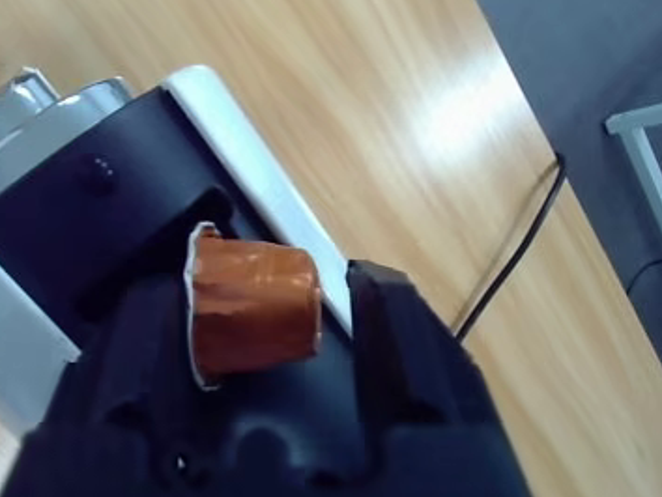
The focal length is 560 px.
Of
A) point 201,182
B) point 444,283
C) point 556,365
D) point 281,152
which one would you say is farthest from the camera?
point 556,365

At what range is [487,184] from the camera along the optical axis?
1.523 feet

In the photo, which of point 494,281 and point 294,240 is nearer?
point 294,240

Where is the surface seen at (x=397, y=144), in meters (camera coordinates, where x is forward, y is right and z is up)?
(0.420, 0.047, 0.074)

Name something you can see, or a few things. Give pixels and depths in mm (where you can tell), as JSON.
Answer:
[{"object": "coffee machine", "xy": [81, 243], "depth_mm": 106}, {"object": "orange capsule", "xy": [251, 309]}]

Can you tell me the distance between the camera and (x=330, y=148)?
391mm

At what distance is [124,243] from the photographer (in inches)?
4.33

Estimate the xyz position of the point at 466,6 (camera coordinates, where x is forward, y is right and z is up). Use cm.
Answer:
(45.7, 10.1, 18.3)

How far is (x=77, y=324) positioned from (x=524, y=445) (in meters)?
0.46

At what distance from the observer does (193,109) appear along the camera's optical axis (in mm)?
122

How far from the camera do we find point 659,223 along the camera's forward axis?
183.4 centimetres

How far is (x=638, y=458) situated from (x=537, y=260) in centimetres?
23.8

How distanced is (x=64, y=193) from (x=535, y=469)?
1.600ft

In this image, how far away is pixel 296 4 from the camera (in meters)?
0.38

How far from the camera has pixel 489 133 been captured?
1.527ft

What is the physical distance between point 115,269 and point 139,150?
0.085ft

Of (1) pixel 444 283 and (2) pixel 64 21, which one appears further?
(1) pixel 444 283

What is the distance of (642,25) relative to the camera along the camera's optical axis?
1841 mm
